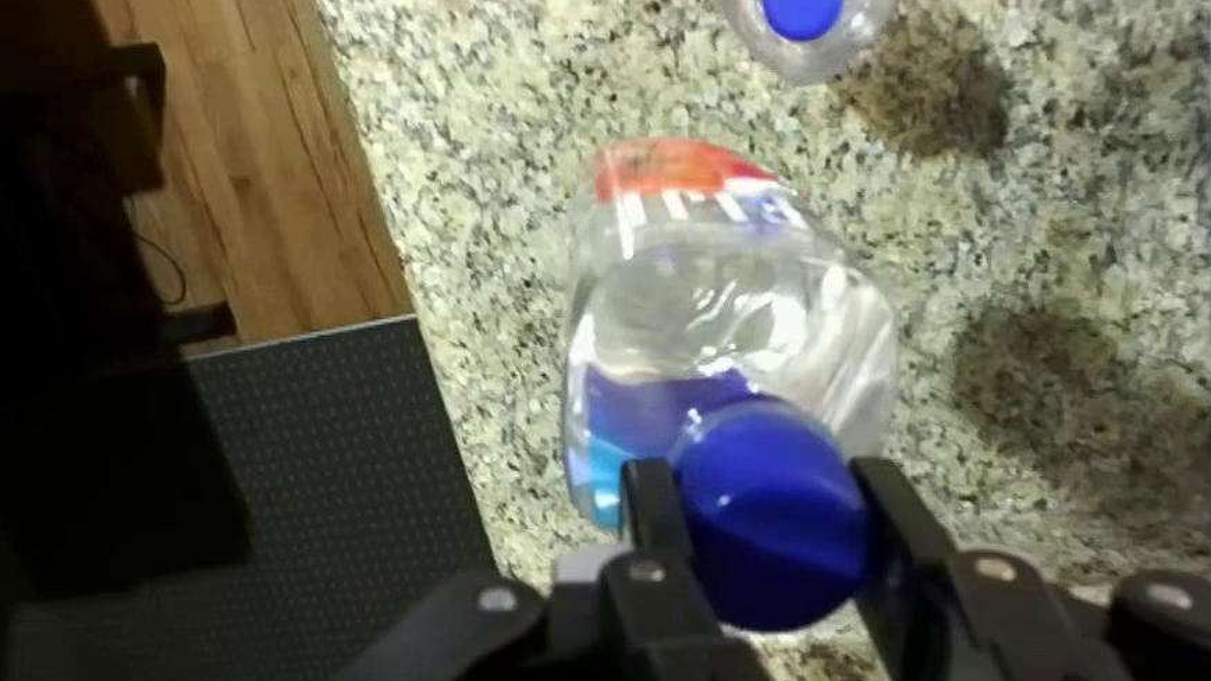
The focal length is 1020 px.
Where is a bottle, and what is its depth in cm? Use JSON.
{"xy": [728, 326], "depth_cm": 20.1}
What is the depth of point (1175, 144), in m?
0.53
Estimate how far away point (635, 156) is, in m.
0.27
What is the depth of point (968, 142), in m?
0.55
